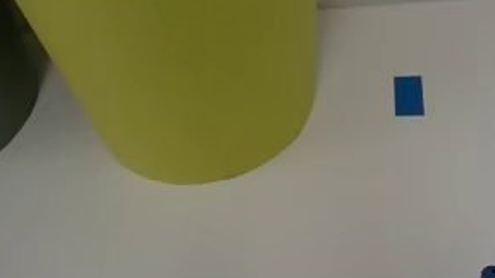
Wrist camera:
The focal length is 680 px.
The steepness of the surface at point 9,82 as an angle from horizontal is 86 deg.
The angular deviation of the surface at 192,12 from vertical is 8 deg.
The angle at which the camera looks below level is 47 deg.
